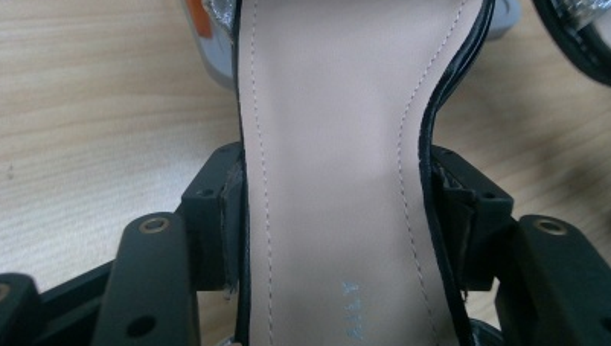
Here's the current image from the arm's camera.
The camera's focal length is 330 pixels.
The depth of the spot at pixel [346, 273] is 3 in.
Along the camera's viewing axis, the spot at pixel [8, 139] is 6 in out.
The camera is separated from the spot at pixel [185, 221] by 3 in.
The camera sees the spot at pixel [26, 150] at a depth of 6 in.
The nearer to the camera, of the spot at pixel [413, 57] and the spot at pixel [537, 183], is the spot at pixel [413, 57].
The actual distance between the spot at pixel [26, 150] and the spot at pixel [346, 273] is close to 6 in.
